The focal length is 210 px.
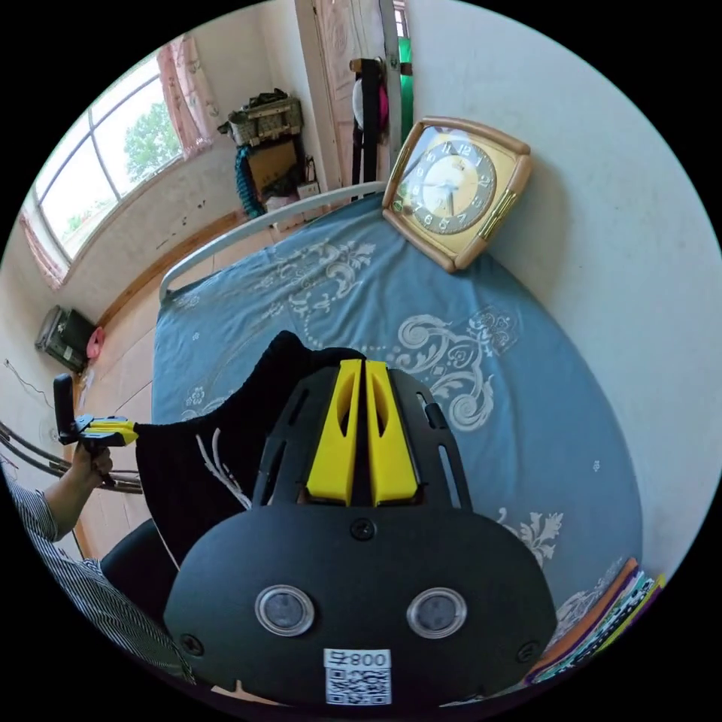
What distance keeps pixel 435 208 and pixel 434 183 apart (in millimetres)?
81

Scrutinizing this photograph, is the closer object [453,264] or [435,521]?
[435,521]

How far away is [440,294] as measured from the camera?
494mm

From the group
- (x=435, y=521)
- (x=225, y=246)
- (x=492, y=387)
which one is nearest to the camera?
(x=435, y=521)

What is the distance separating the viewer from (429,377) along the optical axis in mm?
414

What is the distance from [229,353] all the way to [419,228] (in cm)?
65.5

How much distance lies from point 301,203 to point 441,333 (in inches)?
24.72

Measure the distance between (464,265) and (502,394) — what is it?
1.106 ft

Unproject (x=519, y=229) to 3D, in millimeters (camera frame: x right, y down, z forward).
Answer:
(418, -372, 405)

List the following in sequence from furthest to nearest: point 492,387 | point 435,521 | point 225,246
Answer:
1. point 225,246
2. point 492,387
3. point 435,521

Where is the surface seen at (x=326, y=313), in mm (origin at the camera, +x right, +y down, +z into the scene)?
(-91, -131, 504)

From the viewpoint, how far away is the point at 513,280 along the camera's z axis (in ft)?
1.613

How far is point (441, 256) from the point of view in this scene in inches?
20.28

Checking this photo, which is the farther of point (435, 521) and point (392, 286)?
point (392, 286)

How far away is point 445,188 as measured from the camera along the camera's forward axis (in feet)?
1.430

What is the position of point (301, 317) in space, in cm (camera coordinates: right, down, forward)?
(-15.5, -12.6, 50.7)

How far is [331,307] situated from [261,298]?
0.219m

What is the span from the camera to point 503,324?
44.1 cm

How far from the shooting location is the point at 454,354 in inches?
16.83

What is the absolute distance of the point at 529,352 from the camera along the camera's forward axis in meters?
0.404

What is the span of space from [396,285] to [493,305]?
0.839ft

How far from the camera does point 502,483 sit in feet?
1.016

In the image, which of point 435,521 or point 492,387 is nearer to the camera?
point 435,521
